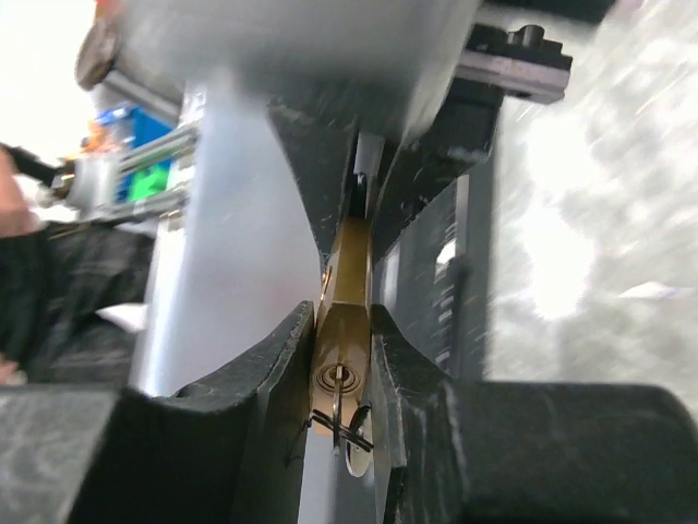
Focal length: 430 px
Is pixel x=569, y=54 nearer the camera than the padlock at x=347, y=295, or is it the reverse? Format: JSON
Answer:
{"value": "padlock at x=347, y=295"}
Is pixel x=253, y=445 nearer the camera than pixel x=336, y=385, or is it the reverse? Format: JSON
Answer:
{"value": "pixel x=253, y=445"}
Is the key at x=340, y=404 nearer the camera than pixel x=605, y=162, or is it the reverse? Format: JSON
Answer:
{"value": "key at x=340, y=404"}
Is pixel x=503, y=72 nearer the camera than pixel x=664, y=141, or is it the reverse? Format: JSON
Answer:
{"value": "pixel x=503, y=72"}
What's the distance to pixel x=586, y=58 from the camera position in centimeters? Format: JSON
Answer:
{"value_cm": 37.2}
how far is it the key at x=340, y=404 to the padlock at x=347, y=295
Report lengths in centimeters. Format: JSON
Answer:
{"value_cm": 3.2}
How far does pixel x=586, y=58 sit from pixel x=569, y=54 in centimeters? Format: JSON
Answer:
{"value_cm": 1.6}
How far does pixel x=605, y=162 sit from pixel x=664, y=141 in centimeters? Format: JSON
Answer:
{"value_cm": 4.1}
